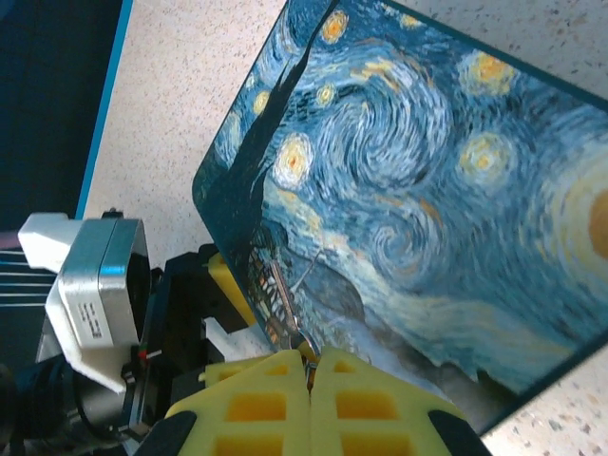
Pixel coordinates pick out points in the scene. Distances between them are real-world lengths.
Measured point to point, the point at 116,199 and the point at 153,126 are 4.7 inches apart.
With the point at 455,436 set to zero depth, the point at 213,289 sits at 6.6 inches.
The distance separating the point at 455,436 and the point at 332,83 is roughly 5.0 inches.
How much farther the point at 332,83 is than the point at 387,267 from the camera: 1.0 inches.
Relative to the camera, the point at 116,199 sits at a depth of 19.1 inches.
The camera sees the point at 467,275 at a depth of 4.0 inches.
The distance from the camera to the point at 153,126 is 17.0 inches.
